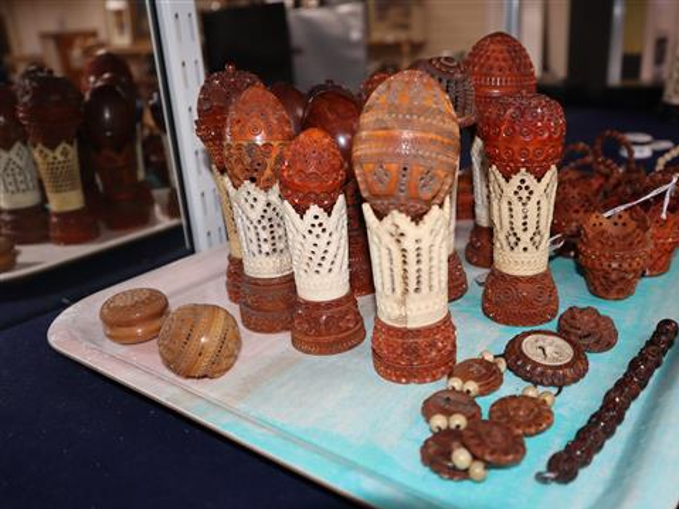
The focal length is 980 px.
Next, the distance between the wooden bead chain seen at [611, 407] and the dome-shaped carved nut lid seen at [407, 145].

155 mm

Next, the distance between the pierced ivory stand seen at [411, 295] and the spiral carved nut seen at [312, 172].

77 mm

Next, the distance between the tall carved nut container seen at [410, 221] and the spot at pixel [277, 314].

121 mm

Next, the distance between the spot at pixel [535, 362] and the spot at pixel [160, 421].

188 mm

